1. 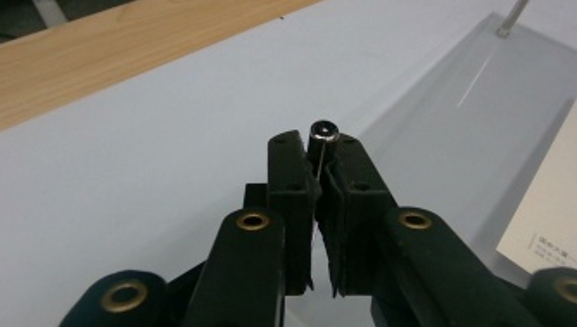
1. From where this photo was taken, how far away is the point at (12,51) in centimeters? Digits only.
24.1
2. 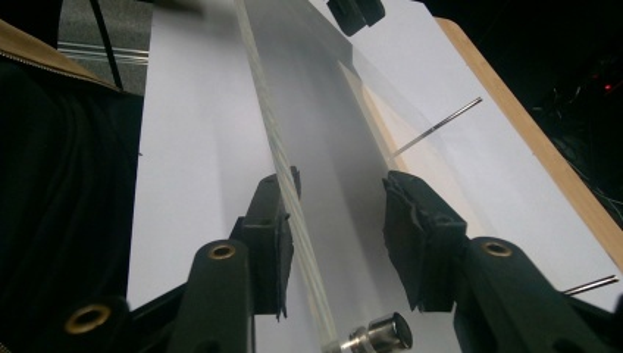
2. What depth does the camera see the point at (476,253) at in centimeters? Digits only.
6.6
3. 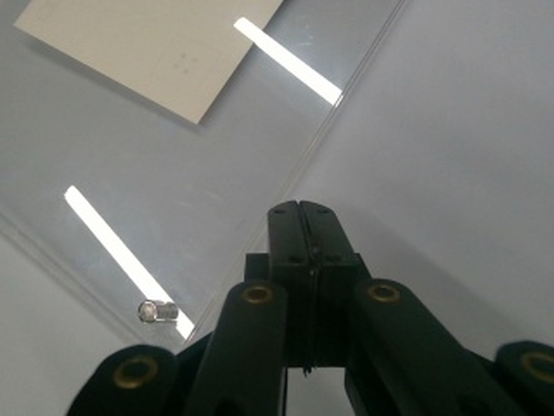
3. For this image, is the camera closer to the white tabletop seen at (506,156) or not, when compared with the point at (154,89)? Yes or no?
yes
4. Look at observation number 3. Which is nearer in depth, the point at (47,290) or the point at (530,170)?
point at (530,170)
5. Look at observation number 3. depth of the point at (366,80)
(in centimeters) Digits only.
15.3
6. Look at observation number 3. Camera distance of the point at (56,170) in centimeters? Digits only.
17.9
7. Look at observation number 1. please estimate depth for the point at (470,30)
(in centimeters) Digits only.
25.8
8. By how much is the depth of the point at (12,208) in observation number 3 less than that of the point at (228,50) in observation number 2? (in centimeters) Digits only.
21.5
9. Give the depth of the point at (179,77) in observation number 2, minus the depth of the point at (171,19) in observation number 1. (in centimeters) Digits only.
7.2
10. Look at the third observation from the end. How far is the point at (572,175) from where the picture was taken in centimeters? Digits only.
18.7
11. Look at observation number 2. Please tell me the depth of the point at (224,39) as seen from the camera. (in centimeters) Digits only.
40.2
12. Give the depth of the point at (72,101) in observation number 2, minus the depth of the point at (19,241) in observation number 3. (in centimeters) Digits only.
17.0
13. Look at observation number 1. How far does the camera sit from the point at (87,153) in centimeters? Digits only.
17.5
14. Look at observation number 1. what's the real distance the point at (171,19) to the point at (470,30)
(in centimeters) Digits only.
20.8
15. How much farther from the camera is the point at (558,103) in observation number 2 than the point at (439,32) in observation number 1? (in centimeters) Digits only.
132.4
